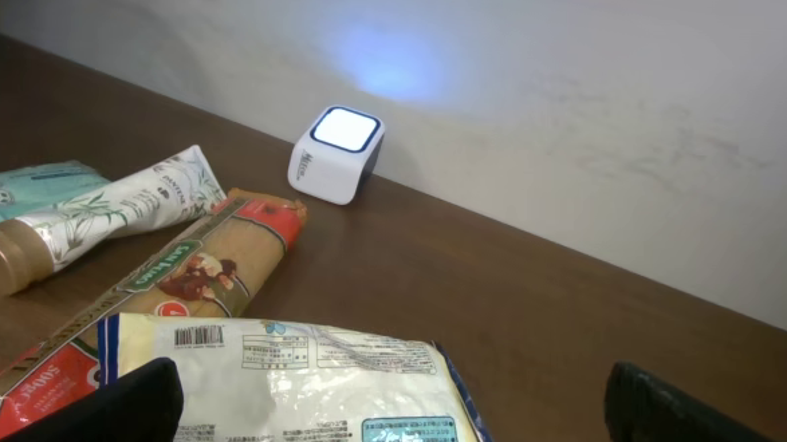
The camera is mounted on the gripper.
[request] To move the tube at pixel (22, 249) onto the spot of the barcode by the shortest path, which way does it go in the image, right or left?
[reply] right
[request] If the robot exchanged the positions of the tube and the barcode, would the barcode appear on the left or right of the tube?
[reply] left
